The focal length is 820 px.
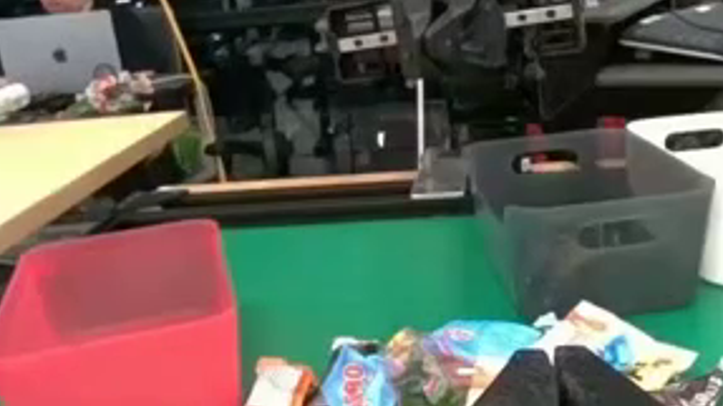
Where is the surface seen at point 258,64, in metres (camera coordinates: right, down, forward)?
(-0.375, -0.511, 3.136)

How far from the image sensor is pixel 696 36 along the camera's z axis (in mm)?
1018

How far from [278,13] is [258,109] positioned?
0.371 metres

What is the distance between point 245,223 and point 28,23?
1765 mm

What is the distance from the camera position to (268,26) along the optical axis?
3087mm

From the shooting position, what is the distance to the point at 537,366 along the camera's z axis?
0.097 m

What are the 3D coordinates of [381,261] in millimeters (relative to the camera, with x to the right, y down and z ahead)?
(18, 47, 662)

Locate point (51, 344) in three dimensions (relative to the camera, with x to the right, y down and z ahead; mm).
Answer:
(-203, 94, 556)

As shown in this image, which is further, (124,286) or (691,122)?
(691,122)

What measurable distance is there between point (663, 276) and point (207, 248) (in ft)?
1.011

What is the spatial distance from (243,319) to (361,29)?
0.224 meters

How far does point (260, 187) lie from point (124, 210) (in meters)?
0.138

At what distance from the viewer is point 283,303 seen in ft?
1.966

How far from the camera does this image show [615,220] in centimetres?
49.1

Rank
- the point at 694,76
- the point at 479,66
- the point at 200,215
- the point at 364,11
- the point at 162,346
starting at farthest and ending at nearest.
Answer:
the point at 694,76 > the point at 200,215 > the point at 364,11 > the point at 479,66 > the point at 162,346

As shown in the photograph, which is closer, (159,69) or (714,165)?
(714,165)

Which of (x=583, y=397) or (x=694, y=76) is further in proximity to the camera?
(x=694, y=76)

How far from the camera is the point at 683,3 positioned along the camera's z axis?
136.5cm

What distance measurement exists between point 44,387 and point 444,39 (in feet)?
1.015

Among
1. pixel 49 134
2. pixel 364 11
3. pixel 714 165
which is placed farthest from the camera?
pixel 49 134

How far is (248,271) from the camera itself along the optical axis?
0.676 m

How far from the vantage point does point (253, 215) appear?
791 millimetres

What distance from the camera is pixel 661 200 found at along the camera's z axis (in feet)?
1.603
